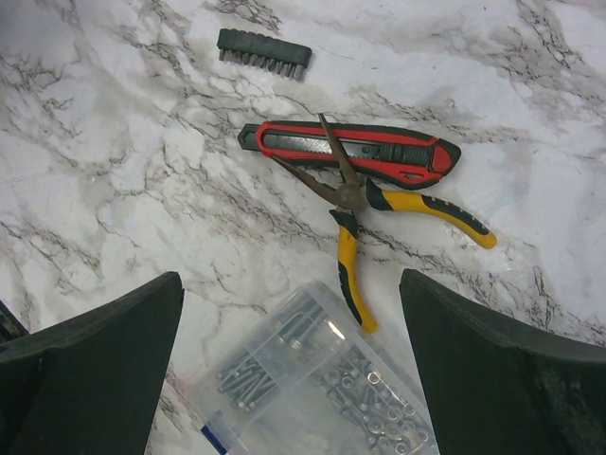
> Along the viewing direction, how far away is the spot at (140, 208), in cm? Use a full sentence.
The camera sees the spot at (140, 208) at a depth of 33.2 centimetres.
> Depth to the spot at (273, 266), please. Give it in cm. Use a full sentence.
Along the camera's viewing axis, the spot at (273, 266) is 30.3 centimetres out.
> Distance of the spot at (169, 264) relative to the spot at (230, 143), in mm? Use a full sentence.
The spot at (230, 143) and the spot at (169, 264) sit about 120 millimetres from each other.
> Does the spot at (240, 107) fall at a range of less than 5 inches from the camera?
no
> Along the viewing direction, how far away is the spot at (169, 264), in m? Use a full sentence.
The spot at (169, 264) lies at roughly 0.328 metres from the camera.
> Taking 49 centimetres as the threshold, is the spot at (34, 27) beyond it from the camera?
no
